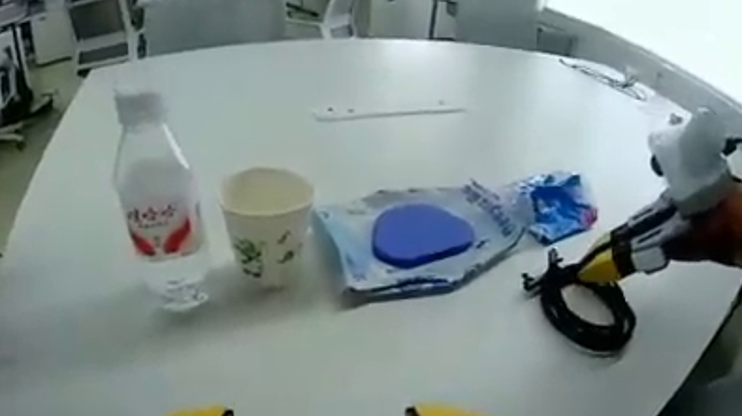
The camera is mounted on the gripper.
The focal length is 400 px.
Q: width of the paper cup (mm)? Digits only.
A: 60
Q: What is the distance between the blue disc seen at (415, 232) and the bottle seen at (155, 183), measured point to point (mm)? Digits only.
A: 241
Q: In the real world, how long is the paper cup (mm)? Digits only.
A: 95
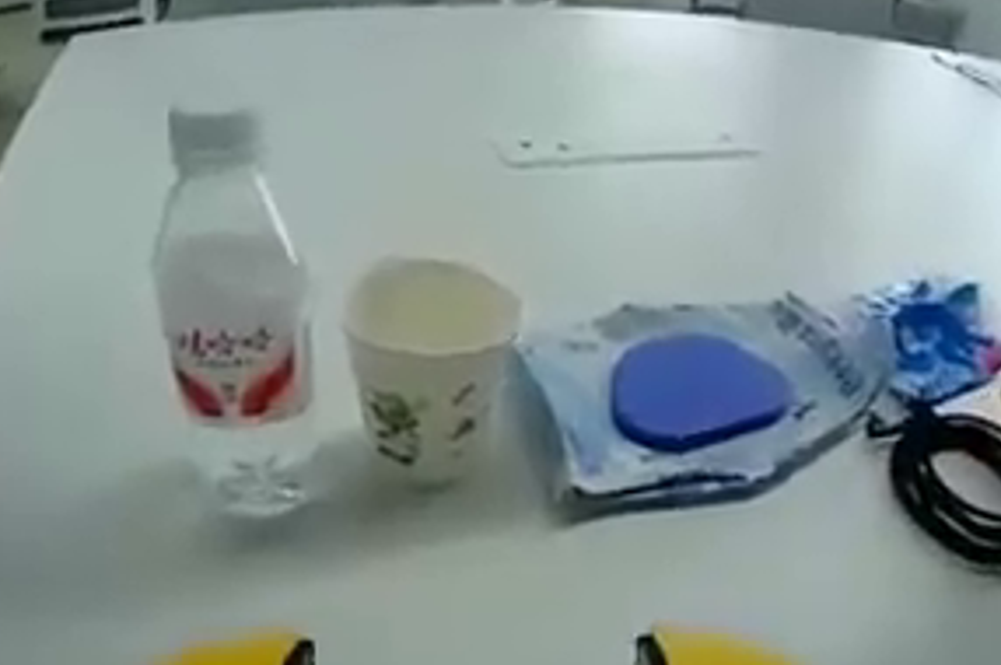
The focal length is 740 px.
Q: What is the distance between the blue disc seen at (691, 393) and the bottle seen at (225, 264), measured point to point (mm)? Digits only.
A: 245
